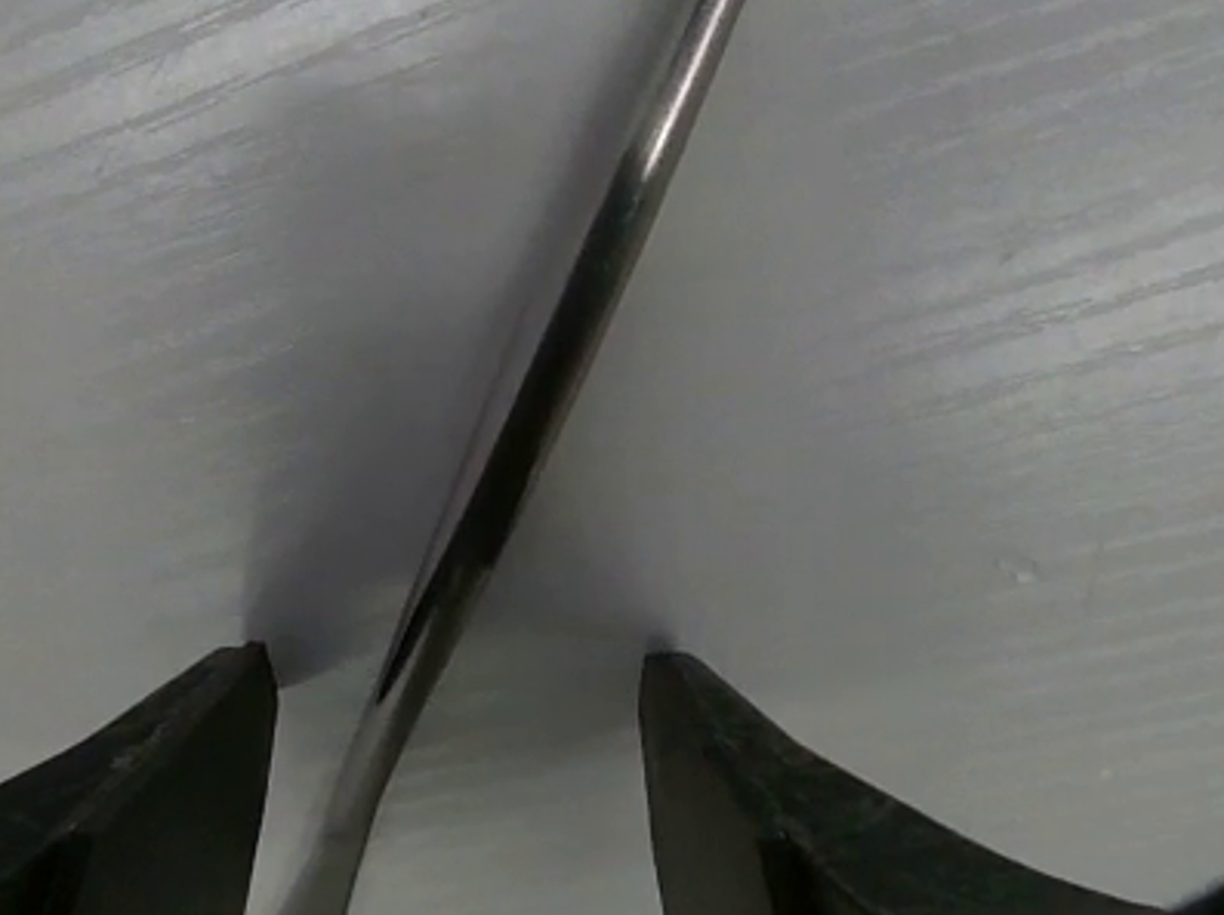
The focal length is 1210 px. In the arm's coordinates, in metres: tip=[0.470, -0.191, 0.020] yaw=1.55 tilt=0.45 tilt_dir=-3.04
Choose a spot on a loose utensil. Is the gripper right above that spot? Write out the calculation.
Loose utensil: pixel (584, 321)
Where the gripper would land: (452, 666)
Offset right in the picture ≈ 0.015 m
Offset up in the picture ≈ 0.045 m
Picture right, in the arm's axes = (cos(yaw), sin(yaw)) = (cos(1.55), sin(1.55)) = (0.021, 1.000)
Picture up, in the arm's axes = (-sin(yaw), cos(yaw)) = (-1.000, 0.021)
Move = offset right × picture right + offset up × picture up = 0.015 × (0.021, 1.000) + 0.045 × (-1.000, 0.021) = (-0.045, 0.016) m
New position = tip + move = (0.470, -0.191) + (-0.045, 0.016) = (0.425, -0.175) m
Length of the move = √((-0.045)² + 0.016²) = 0.048 m
Lined up (within 0.02 m)? 0.048 ≥ 0.02, so no
